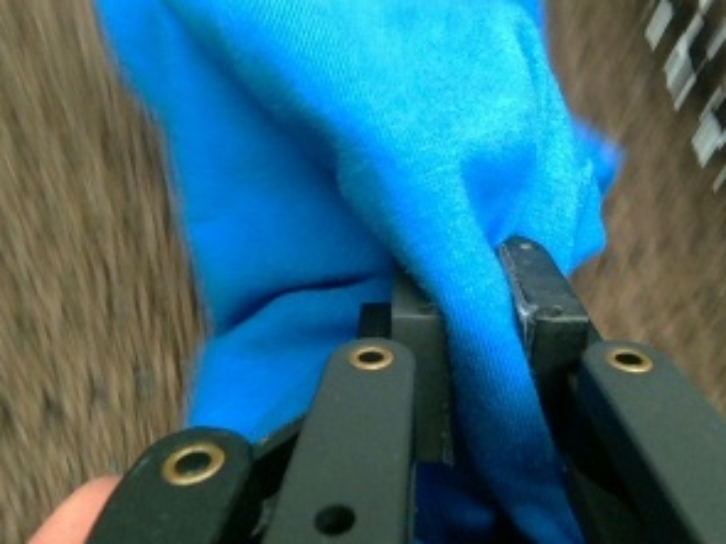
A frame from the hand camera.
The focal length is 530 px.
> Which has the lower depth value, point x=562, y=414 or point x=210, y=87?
point x=562, y=414
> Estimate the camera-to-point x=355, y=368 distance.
2.8 inches
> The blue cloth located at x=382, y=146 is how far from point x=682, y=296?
5.6 inches
